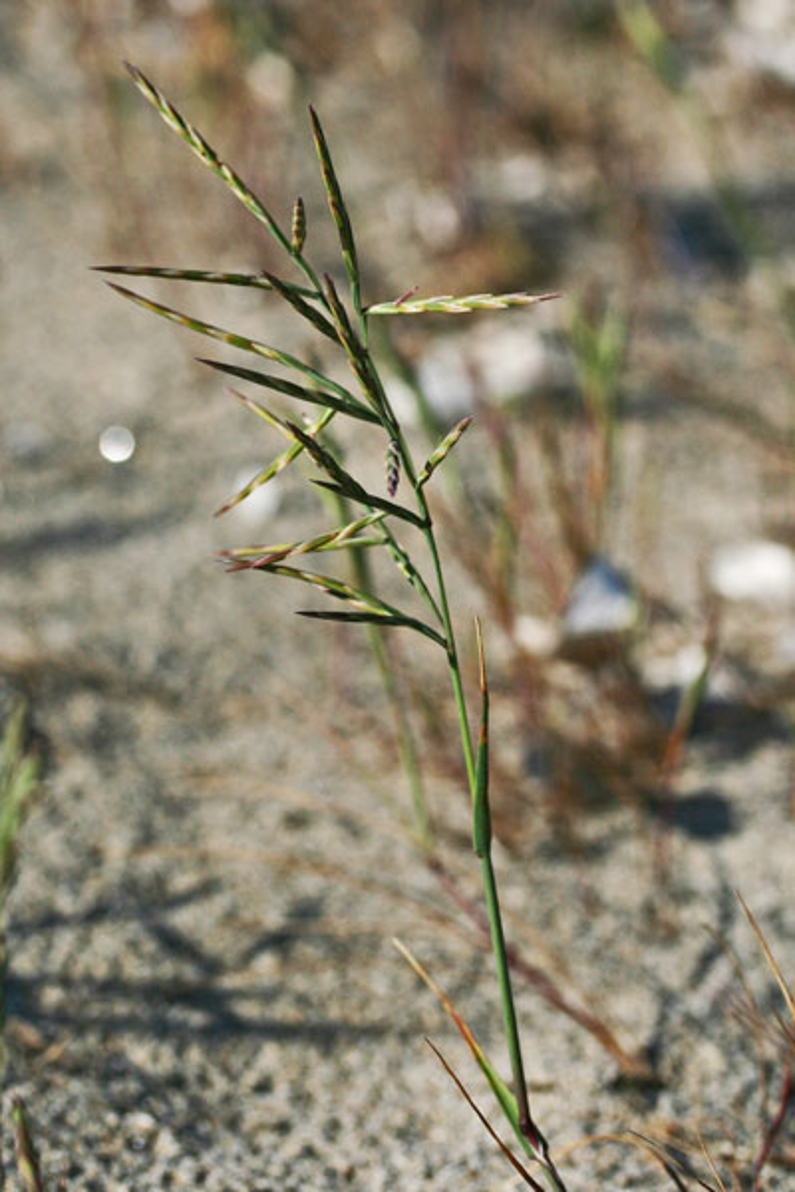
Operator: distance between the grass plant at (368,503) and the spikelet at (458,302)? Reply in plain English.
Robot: Taking depth into account, the grass plant at (368,503) and the spikelet at (458,302) are 19 millimetres apart.
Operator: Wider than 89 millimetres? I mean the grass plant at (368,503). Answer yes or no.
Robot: No
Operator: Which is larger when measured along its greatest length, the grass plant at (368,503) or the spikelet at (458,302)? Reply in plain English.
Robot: Measured along its longest side, the larger of the grass plant at (368,503) and the spikelet at (458,302) is the grass plant.
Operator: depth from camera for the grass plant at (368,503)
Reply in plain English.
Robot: From the look of it, the grass plant at (368,503) is 167 millimetres from the camera.
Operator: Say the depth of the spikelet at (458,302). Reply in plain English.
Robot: The distance between the lens and the spikelet at (458,302) is 163 millimetres.
